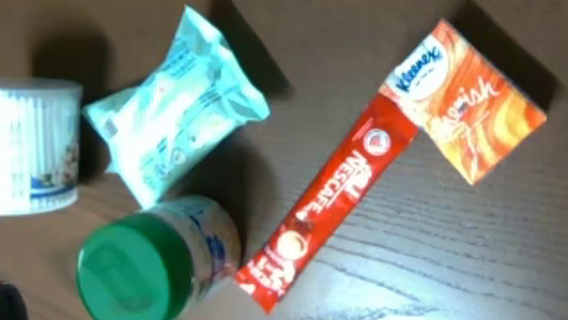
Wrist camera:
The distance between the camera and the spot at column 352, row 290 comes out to thirty-six centimetres.
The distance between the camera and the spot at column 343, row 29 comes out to thirty-four centimetres.
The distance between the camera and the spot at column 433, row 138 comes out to thirty centimetres.
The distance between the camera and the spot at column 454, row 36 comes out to twenty-nine centimetres.
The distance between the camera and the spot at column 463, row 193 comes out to thirty-three centimetres.
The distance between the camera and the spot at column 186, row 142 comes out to thirty-seven centimetres.
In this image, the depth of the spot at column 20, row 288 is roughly forty-nine centimetres.
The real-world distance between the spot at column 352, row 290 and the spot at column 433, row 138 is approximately twelve centimetres.
